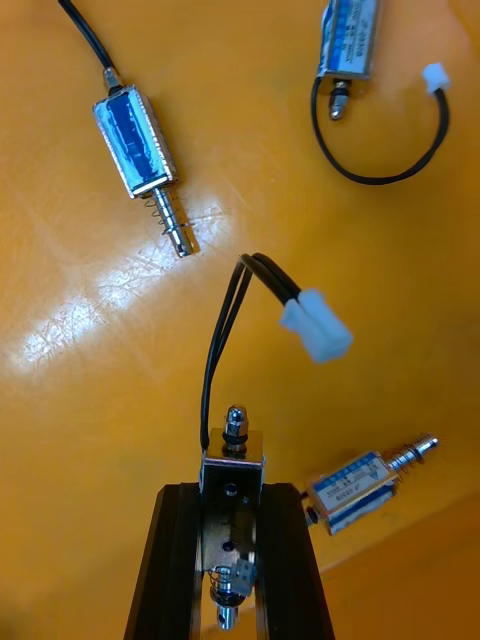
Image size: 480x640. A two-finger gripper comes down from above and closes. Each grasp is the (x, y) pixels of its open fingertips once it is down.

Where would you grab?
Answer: [[101, 191], [205, 144]]

